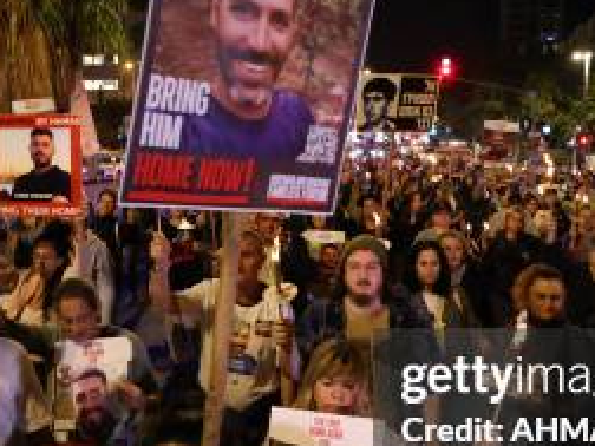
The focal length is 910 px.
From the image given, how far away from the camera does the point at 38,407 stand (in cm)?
371

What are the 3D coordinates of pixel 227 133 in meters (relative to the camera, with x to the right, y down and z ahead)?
(-0.18, -0.23, 2.33)

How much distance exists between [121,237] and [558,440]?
7.38m

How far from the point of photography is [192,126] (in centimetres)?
225

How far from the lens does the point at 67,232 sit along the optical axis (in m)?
7.12

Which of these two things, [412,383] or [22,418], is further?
[412,383]

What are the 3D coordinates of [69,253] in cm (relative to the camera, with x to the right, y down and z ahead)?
(-179, 24, 705)

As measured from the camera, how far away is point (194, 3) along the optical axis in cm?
219

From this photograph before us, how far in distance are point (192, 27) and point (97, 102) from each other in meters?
58.6

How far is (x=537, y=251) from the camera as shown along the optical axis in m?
9.06

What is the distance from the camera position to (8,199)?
24.8ft

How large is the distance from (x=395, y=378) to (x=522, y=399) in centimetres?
88

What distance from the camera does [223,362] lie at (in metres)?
2.23

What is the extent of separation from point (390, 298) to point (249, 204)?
3.93 meters

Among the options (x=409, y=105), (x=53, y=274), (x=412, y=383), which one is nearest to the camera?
(x=412, y=383)

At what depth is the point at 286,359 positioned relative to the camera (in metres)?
5.17

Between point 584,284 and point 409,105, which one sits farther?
point 409,105

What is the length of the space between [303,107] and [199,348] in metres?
4.32

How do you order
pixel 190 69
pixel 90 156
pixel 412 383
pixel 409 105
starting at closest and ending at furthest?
pixel 190 69, pixel 412 383, pixel 409 105, pixel 90 156

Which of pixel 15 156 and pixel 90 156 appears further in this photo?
pixel 90 156

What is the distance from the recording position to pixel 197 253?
1019cm

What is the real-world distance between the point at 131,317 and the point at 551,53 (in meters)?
78.9

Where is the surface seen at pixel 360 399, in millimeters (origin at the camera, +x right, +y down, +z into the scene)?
(267, 766, 3943)
